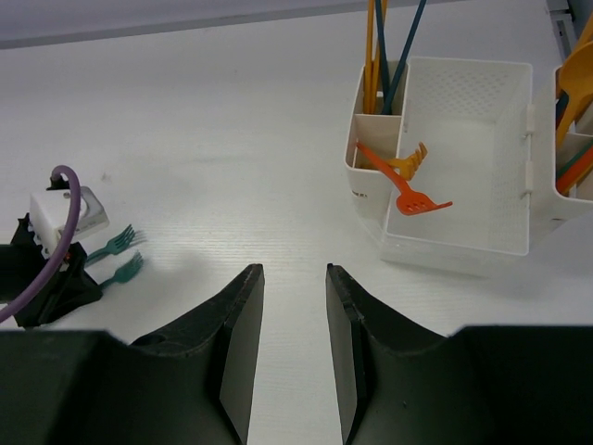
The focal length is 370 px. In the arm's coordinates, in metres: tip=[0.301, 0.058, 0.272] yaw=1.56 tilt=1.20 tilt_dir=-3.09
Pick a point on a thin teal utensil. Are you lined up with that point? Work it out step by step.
Thin teal utensil: at (400, 69)
Spot straight below the gripper: (332, 321)
Offset right in the picture ≈ 0.079 m
Offset up in the picture ≈ 0.219 m
Picture right, in the arm's axes = (cos(yaw), sin(yaw)) = (cos(1.56), sin(1.56)) = (0.011, 1.000)
Picture up, in the arm's axes = (-sin(yaw), cos(yaw)) = (-1.000, 0.011)
Move = offset right × picture right + offset up × picture up = 0.079 × (0.011, 1.000) + 0.219 × (-1.000, 0.011) = (-0.218, 0.081) m
Target = tip + move = (0.301, 0.058) + (-0.218, 0.081) = (0.083, 0.139) m
Length of the move = √((-0.218)² + 0.081²) = 0.233 m
Lined up (within 0.02 m)? 0.233 ≥ 0.02, so no
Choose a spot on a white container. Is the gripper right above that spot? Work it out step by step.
White container: at (488, 162)
Spot straight below the gripper: (332, 321)
Offset right in the picture ≈ 0.191 m
Offset up in the picture ≈ 0.179 m
Picture right, in the arm's axes = (cos(yaw), sin(yaw)) = (cos(1.56), sin(1.56)) = (0.011, 1.000)
Picture up, in the arm's axes = (-sin(yaw), cos(yaw)) = (-1.000, 0.011)
Move = offset right × picture right + offset up × picture up = 0.191 × (0.011, 1.000) + 0.179 × (-1.000, 0.011) = (-0.177, 0.193) m
Target = tip + move = (0.301, 0.058) + (-0.177, 0.193) = (0.124, 0.251) m
Length of the move = √((-0.177)² + 0.193²) = 0.262 m
Lined up (within 0.02 m)? 0.262 ≥ 0.02, so no
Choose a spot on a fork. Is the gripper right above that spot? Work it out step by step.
Fork: at (118, 243)
Spot straight below the gripper: (332, 321)
Offset right in the picture ≈ -0.274 m
Offset up in the picture ≈ 0.099 m
Picture right, in the arm's axes = (cos(yaw), sin(yaw)) = (cos(1.56), sin(1.56)) = (0.011, 1.000)
Picture up, in the arm's axes = (-sin(yaw), cos(yaw)) = (-1.000, 0.011)
Move = offset right × picture right + offset up × picture up = -0.274 × (0.011, 1.000) + 0.099 × (-1.000, 0.011) = (-0.102, -0.273) m
Target = tip + move = (0.301, 0.058) + (-0.102, -0.273) = (0.199, -0.215) m
Length of the move = √((-0.102)² + (-0.273)²) = 0.291 m
Lined up (within 0.02 m)? 0.291 ≥ 0.02, so no
